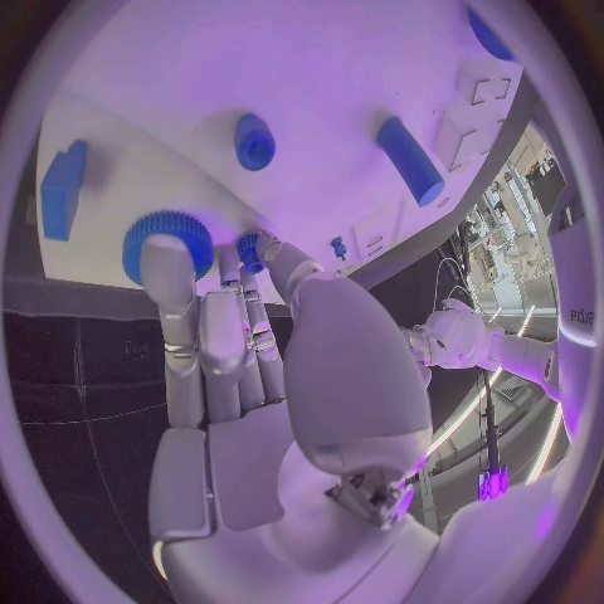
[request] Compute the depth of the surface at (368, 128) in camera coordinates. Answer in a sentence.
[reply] The z-distance from the camera to the surface at (368, 128) is 63mm.
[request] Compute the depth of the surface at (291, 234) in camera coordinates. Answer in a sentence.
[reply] The z-distance from the camera to the surface at (291, 234) is 128mm.
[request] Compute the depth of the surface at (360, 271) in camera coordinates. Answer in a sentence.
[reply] The z-distance from the camera to the surface at (360, 271) is 351mm.
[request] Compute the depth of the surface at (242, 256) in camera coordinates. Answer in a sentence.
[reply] The z-distance from the camera to the surface at (242, 256) is 124mm.
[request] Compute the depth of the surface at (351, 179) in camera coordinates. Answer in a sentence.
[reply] The z-distance from the camera to the surface at (351, 179) is 95mm.
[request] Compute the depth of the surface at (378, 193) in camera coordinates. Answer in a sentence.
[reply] The z-distance from the camera to the surface at (378, 193) is 131mm.
